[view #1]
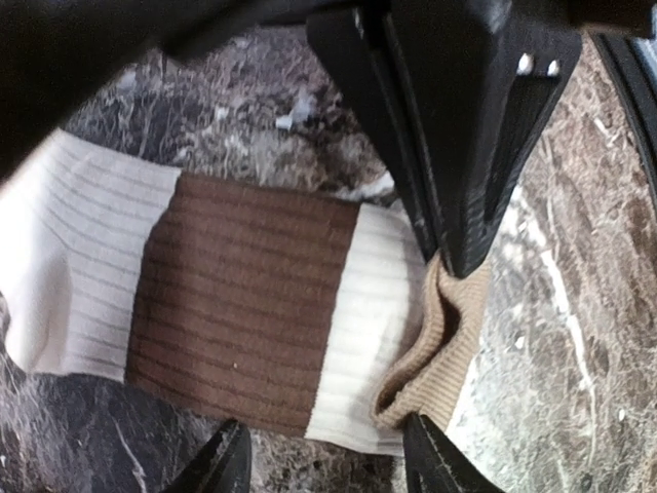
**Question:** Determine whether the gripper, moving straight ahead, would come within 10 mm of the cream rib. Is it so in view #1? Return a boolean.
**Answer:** False

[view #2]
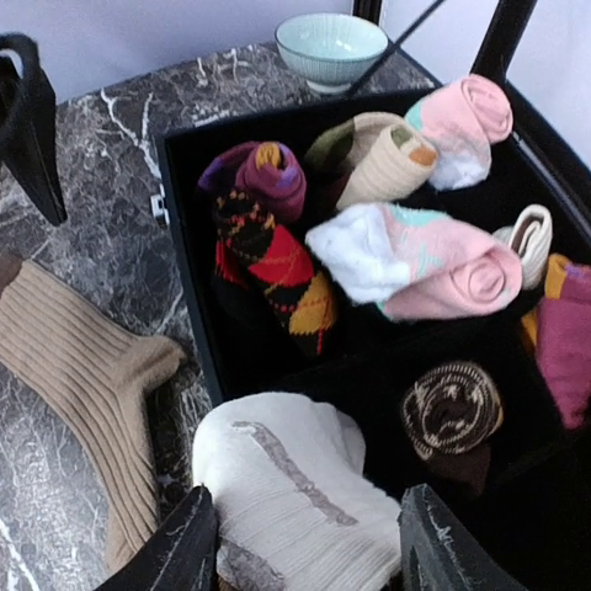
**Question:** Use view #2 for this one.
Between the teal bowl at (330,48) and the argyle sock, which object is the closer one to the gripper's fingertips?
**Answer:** The argyle sock

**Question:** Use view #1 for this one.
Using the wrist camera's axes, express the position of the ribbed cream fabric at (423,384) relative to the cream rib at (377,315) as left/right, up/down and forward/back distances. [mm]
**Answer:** 13 mm to the right, 19 mm down, 9 mm back

